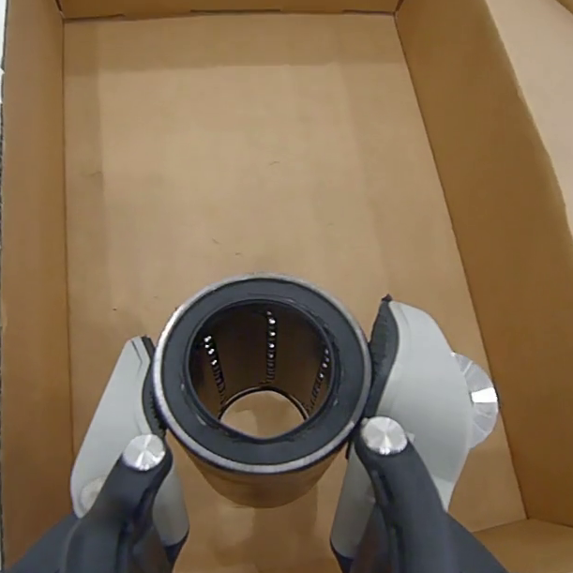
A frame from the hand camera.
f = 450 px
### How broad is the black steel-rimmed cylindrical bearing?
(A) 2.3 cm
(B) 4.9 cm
B

